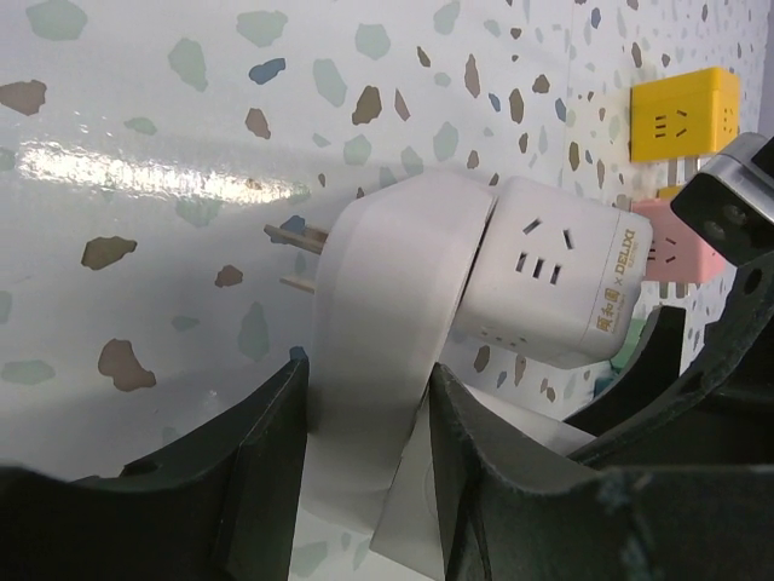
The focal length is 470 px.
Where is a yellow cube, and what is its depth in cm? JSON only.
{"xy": [686, 114], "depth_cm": 33.9}
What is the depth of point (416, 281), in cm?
11.7
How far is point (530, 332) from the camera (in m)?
0.16
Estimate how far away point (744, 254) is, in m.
0.18
